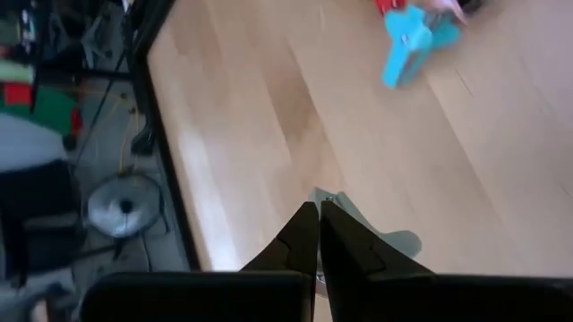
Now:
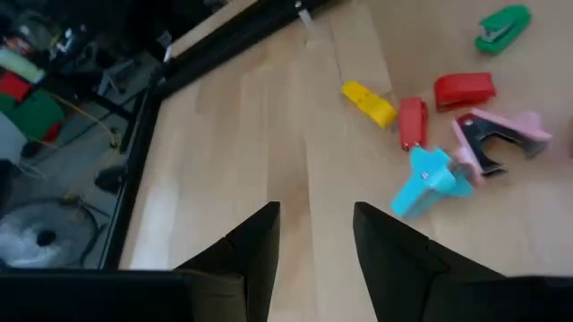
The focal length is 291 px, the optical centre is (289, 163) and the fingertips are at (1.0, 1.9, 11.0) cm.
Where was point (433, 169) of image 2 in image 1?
[411, 29]
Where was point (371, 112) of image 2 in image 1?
out of view
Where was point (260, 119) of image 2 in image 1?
[241, 38]
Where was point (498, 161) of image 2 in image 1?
out of view
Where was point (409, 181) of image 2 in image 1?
[392, 49]
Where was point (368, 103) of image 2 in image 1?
out of view
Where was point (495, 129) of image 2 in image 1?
out of view
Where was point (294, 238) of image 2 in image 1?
[310, 140]
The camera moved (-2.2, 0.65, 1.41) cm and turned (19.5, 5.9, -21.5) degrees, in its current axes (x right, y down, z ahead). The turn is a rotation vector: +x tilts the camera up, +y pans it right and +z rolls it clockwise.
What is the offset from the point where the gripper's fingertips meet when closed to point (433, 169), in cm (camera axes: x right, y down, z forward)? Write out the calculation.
Match in image 1: (411, 29)
Lens distortion: small
Corrected for the turn = (411, 29) rotated by (-19.5, -5.9, 21.5) degrees = (390, 179)
Disparity in x = 390 - 433 = -43 px
Pixels from centre = 390 - 289 = 101 px
Depth = (focal length * move right - pixels from centre * move ahead) / disparity = (291 * (-2.2) - 101 * 1.41) / (-43) = (-640.2 - 142.41) / (-43) = -782.61 / (-43) = 18.2 cm
Right of the camera = (x - centre x) * depth / focal length = (433 - 289) * 18.2 / 291 = 9.0 cm
Down from the camera = (y - centre y) * depth / focal length = (169 - 163) * 18.2 / 291 = 0.4 cm
From the fingertips = (right, down, depth) - fingertips = (9.0, 0.4, 18.2) - (1.0, 1.9, 11.0) = (8.0, -1.5, 7.2) cm
Between the fingers? no
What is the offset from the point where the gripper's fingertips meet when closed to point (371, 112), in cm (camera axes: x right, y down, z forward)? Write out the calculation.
Match in image 1: out of view, so can't triangulate
Estimated depth ≈ 25.0 cm
Right of the camera = (x - centre x) * depth / focal length = (371 - 289) * 25.0 / 291 = 7.0 cm
Down from the camera = (y - centre y) * depth / focal length = (112 - 163) * 25.0 / 291 = -4.4 cm
From the fingertips = (right, down, depth) - fingertips = (7.0, -4.4, 25.0) - (1.0, 1.9, 11.0) = (6.0, -6.3, 14.0) cm
Between the fingers? no
